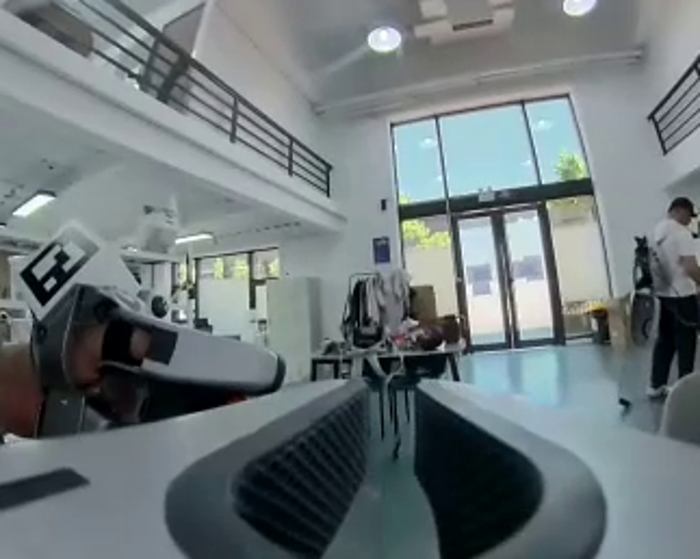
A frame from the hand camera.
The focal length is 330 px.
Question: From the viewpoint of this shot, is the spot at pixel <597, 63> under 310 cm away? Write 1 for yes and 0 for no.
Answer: 0

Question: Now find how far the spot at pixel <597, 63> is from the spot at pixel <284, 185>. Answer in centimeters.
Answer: 582.1

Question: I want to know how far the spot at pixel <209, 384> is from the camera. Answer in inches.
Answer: 7.0

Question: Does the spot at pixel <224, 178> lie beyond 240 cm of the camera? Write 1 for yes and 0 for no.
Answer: 1

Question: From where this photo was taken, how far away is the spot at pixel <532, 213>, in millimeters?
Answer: 4875

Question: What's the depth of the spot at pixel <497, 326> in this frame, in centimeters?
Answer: 513.3

